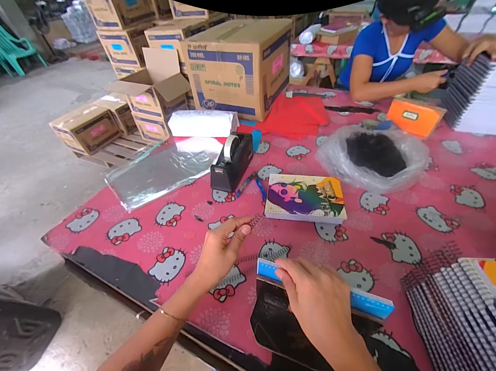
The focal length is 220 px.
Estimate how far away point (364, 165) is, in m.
0.608
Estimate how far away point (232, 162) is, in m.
0.665
